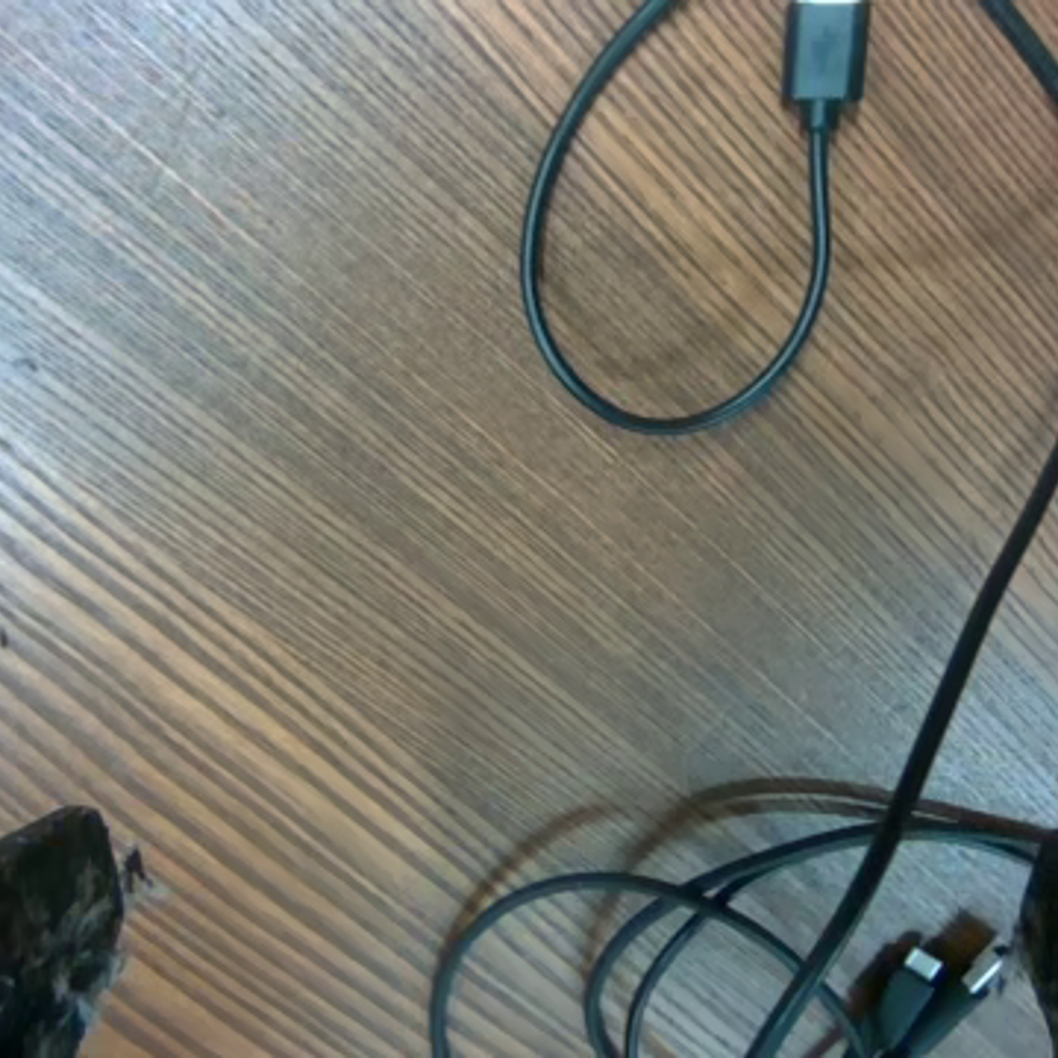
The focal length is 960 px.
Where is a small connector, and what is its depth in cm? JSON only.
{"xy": [821, 42], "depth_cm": 17.8}
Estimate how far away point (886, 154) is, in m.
0.191
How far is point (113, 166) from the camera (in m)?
0.182
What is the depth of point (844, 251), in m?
0.197
